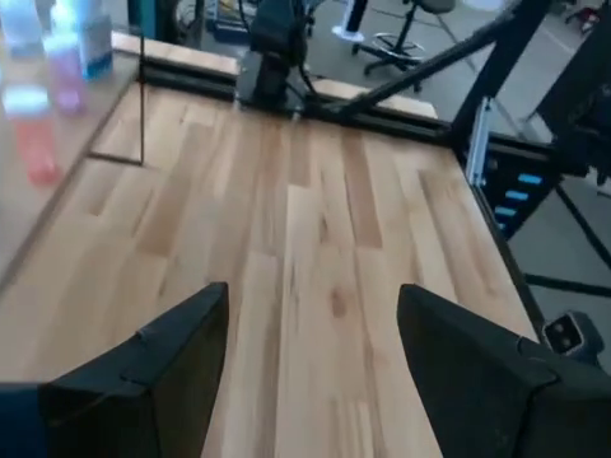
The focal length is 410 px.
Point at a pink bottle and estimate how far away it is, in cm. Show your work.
Location: (61, 45)
Endpoints: (59, 33), (71, 113)
Size in the image = √((71 - 59)² + (113 - 33)²) = 81 px
Actual size ≈ 6.5 cm
Distance from the camera = focal length · actual size / size in the image = 410 · 6.5 / 81 = 32.9 cm
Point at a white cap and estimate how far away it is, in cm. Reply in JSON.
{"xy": [24, 99], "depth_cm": 26.2}
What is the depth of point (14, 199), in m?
0.28
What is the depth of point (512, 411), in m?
0.06
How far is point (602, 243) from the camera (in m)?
2.12
